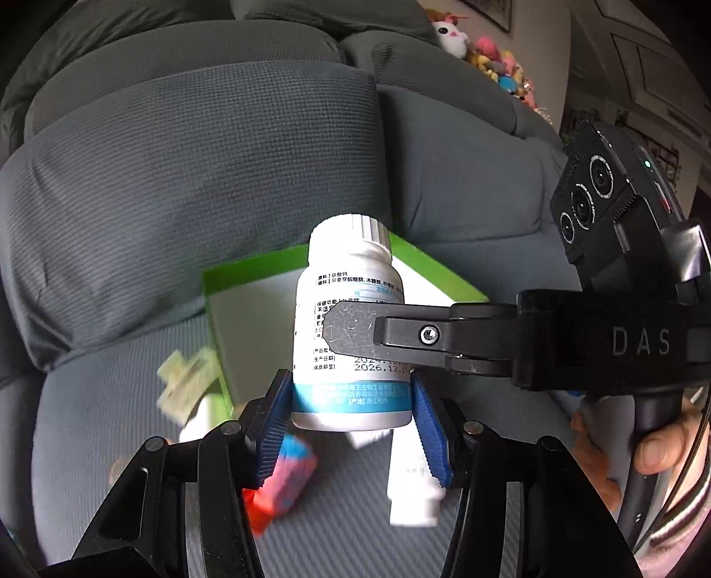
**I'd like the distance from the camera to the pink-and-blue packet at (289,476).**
157 millimetres

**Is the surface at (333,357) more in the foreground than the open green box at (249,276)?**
yes

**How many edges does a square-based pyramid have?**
Eight edges

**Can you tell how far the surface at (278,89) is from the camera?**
273 millimetres

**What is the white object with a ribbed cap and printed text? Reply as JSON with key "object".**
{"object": "bottle"}

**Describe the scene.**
A black gripper holds a white bottle with a blue band in front of a grey sofa. A green-edged white container and several small, blurry items lie on the seat behind it. A hand holds another black device marked DAS on the right, and colourful plush toys sit above the sofa back.

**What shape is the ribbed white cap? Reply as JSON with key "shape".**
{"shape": "cylindrical"}

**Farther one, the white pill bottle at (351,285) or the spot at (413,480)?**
the spot at (413,480)

